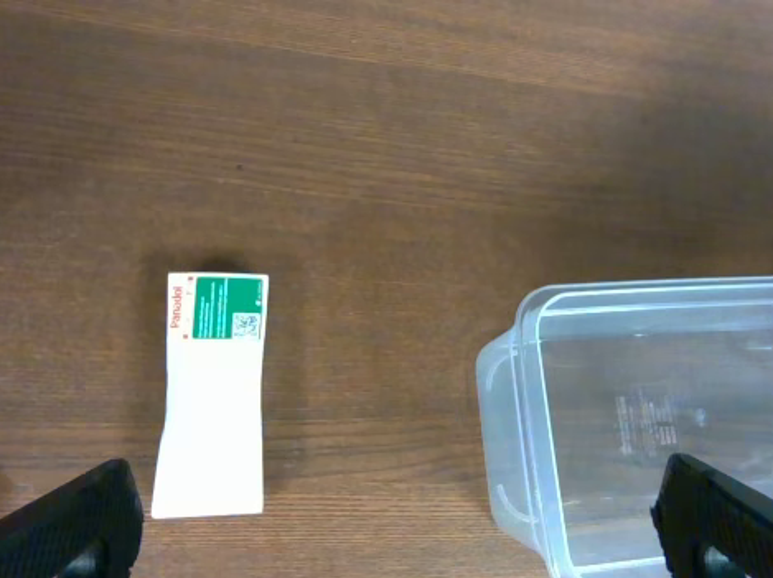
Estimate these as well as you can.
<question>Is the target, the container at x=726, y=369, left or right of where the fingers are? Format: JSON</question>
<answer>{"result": "right"}</answer>
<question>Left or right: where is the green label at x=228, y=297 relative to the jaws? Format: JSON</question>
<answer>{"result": "left"}</answer>
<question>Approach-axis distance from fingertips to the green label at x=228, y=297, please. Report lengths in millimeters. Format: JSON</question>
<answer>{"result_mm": 178}</answer>
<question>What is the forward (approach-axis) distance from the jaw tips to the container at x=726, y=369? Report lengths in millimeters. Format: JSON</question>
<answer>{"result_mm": 231}</answer>
